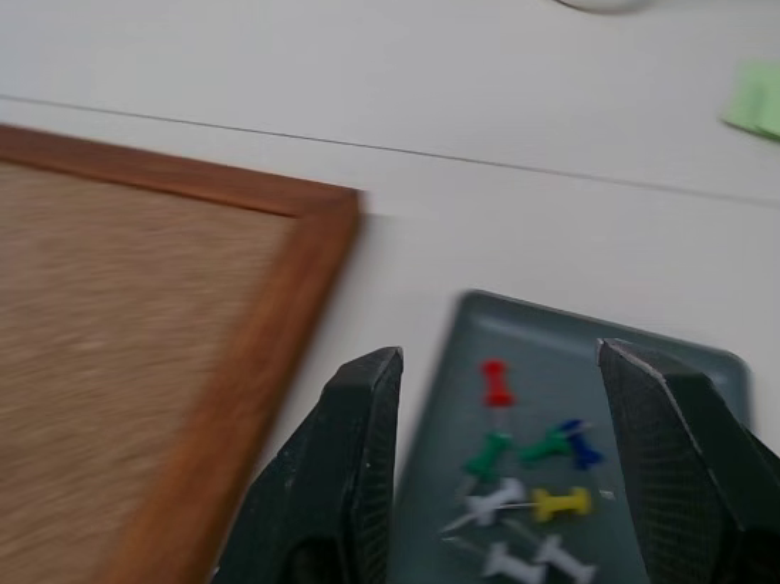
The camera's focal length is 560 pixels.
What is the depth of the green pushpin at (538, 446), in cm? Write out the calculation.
Actual size ≈ 1.5 cm
Edge pixels: (519, 452), (567, 439)
Size in the image = √((567 - 519)² + (452 - 439)²) = 50 px
Depth = focal length · actual size / size in the image = 560 · 1.5 / 50 = 16.8 cm
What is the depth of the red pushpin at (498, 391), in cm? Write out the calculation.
Actual size ≈ 2.3 cm
Edge pixels: (495, 359), (502, 433)
Size in the image = √((502 - 495)² + (433 - 359)²) = 74 px
Depth = focal length · actual size / size in the image = 560 · 2.3 / 74 = 17.4 cm
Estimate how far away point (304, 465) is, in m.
0.066
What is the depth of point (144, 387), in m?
0.151
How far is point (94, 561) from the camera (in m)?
0.124
